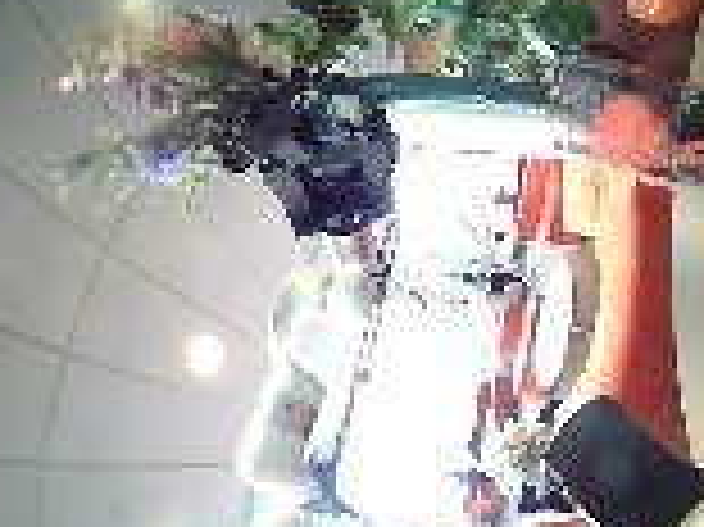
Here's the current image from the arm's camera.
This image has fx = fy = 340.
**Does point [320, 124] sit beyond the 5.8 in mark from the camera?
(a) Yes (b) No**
(a) Yes

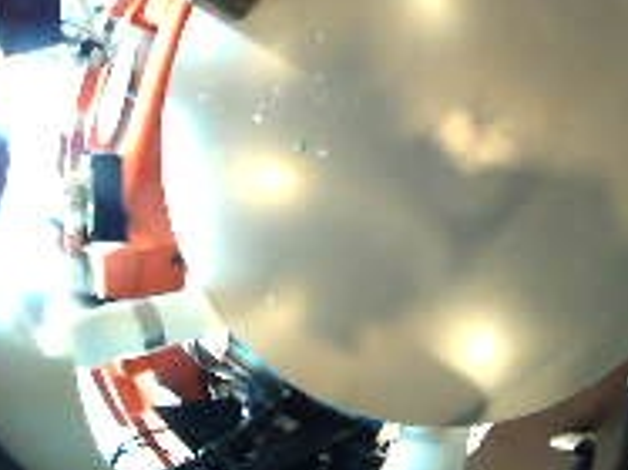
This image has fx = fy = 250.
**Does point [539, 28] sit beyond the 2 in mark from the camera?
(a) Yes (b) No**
(a) Yes

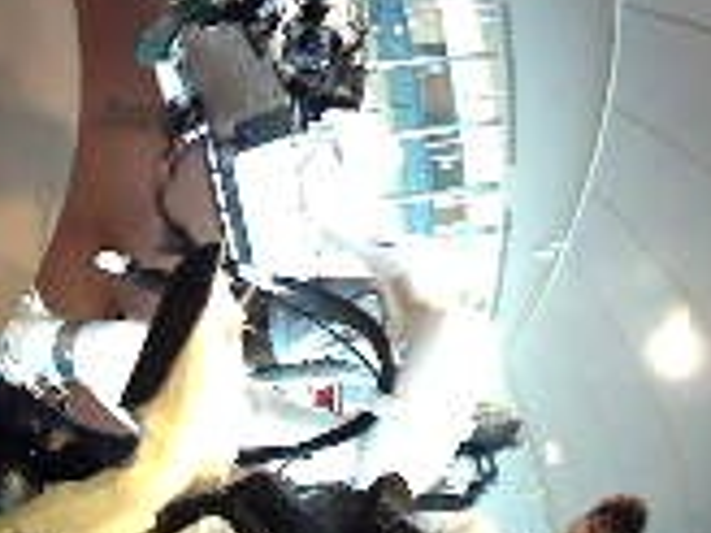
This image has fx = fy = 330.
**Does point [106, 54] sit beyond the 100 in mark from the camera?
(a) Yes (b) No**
(b) No

